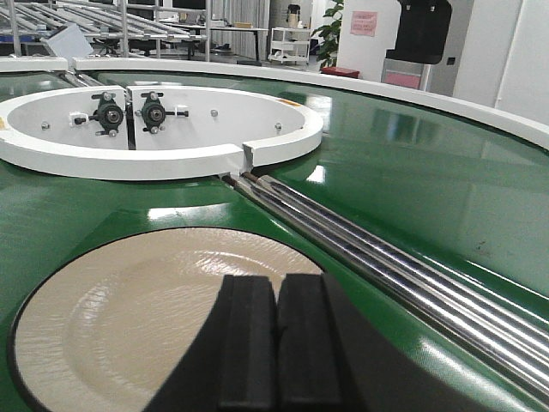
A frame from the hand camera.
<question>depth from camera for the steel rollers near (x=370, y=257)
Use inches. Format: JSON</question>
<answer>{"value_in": 18.4}</answer>
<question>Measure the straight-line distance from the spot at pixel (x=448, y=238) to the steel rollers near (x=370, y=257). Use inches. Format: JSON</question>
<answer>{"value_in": 4.8}</answer>
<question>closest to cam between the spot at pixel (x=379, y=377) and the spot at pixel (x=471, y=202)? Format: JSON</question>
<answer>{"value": "spot at pixel (x=379, y=377)"}</answer>
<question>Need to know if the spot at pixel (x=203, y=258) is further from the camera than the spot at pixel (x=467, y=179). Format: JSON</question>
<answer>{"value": false}</answer>
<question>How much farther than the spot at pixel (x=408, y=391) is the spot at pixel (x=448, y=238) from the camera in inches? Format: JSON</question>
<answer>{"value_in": 17.8}</answer>
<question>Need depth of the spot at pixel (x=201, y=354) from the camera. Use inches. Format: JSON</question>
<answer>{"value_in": 3.3}</answer>
